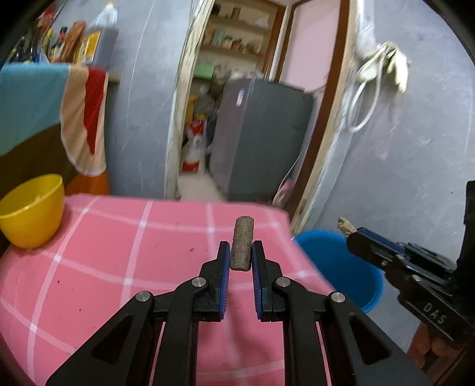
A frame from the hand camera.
Pick the nearer of the blue bucket and the pink checked tablecloth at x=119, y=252.
(1) the pink checked tablecloth
(2) the blue bucket
(1)
Hey, which is nearer the camera, the grey appliance or the brown cork-like stick?
(1) the grey appliance
(2) the brown cork-like stick
(2)
